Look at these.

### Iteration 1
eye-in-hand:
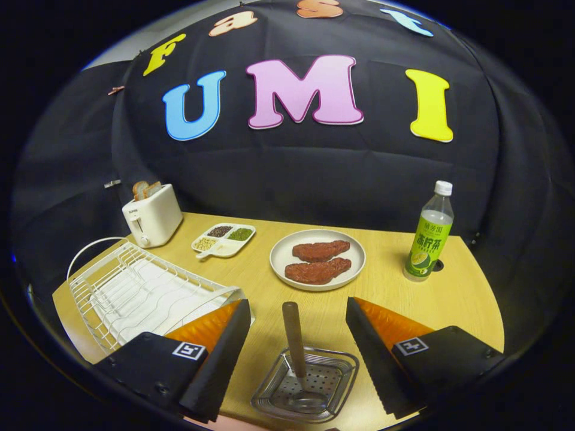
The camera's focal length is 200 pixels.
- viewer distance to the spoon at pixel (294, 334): 13.5 cm.
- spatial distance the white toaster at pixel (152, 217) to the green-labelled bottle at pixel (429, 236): 65.1 cm.
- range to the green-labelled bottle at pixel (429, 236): 25.0 cm.

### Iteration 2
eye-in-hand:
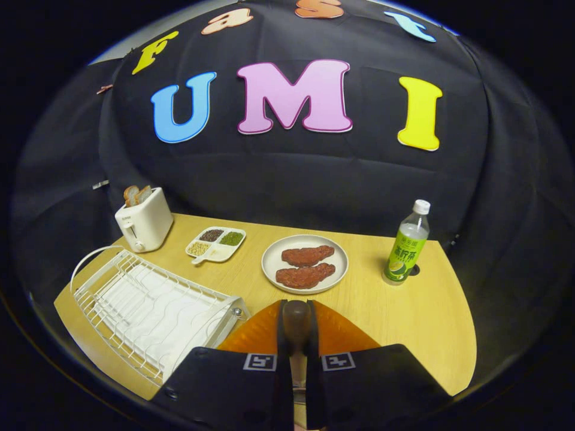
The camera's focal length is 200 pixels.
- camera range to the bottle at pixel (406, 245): 29.9 cm.
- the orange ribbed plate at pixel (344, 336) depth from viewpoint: 7.9 cm.
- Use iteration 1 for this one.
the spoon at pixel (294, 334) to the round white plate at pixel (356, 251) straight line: 28.5 cm.
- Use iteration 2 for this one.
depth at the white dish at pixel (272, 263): 43.5 cm.
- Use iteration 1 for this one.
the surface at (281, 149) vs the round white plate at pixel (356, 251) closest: The round white plate at pixel (356, 251).
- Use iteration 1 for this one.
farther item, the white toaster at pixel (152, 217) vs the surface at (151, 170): The surface at (151, 170).
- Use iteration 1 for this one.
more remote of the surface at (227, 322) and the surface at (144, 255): The surface at (144, 255).
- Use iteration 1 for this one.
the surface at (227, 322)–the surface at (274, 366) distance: 17.0 cm.
